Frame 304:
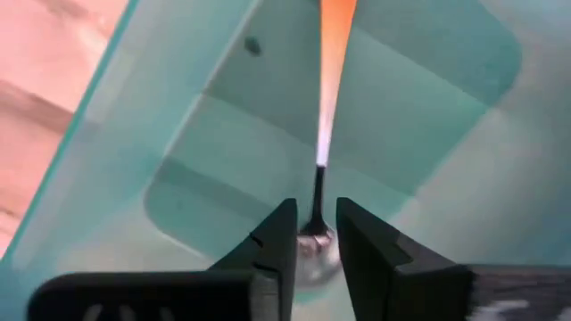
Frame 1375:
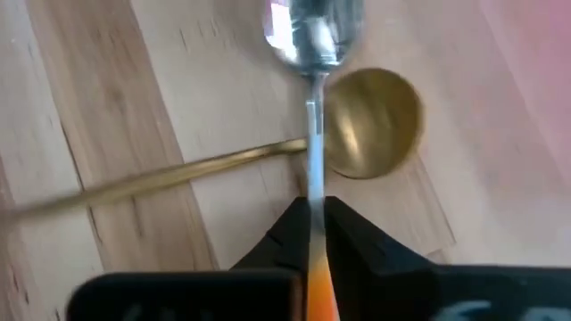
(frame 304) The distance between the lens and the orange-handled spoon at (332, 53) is 12.1 cm.
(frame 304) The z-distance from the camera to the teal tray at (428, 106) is 12.9 cm.
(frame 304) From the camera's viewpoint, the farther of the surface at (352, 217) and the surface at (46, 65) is the surface at (46, 65).
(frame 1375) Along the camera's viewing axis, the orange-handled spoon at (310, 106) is 10.6 cm out.
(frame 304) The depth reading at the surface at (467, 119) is 13.0 cm.
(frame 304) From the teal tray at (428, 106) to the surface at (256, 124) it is 7.8 cm.
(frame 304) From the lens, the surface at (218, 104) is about 13.1 cm away.
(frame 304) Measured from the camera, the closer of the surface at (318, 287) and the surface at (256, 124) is the surface at (256, 124).
